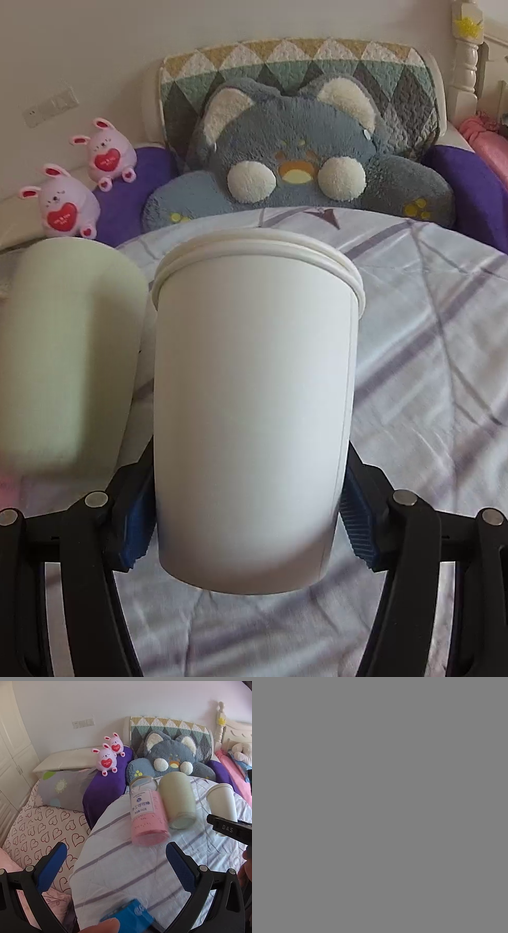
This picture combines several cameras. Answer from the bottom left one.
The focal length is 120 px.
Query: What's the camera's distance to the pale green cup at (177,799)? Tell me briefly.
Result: Its depth is about 210 mm.
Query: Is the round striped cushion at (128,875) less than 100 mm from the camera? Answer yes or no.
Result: No
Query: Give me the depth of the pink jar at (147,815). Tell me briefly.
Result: Roughly 188 mm.
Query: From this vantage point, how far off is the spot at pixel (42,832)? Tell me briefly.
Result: I'd say 734 mm.
